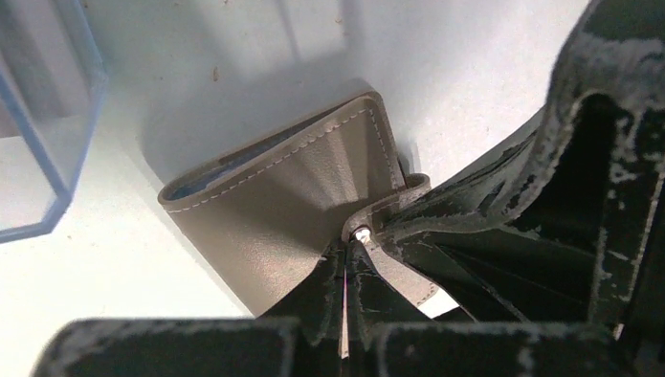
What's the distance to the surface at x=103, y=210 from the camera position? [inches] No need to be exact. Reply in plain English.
The depth of the surface at x=103, y=210 is 5 in.
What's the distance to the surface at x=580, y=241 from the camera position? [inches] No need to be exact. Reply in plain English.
The depth of the surface at x=580, y=241 is 3 in.
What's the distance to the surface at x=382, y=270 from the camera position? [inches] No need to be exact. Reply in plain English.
The depth of the surface at x=382, y=270 is 6 in.
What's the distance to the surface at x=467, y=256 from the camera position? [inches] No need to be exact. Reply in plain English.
The depth of the surface at x=467, y=256 is 4 in.
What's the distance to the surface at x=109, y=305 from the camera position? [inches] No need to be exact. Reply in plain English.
The depth of the surface at x=109, y=305 is 6 in.
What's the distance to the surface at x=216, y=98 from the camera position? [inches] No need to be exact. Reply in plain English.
The depth of the surface at x=216, y=98 is 5 in.
